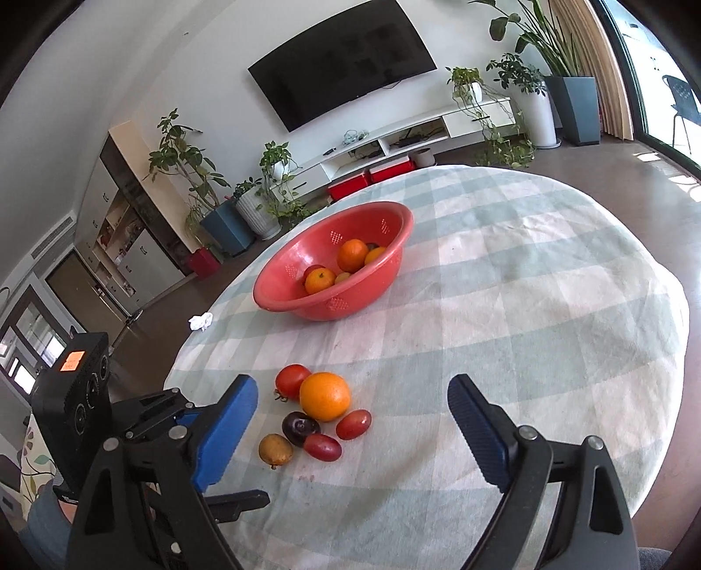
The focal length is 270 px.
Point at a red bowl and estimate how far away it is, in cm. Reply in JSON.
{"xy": [385, 224], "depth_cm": 32.3}
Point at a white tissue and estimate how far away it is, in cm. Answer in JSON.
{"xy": [198, 323], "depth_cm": 43.1}
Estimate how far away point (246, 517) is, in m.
0.153
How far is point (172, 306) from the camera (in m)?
2.830
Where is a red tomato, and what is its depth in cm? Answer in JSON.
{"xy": [288, 380], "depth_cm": 21.8}
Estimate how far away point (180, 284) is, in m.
3.304
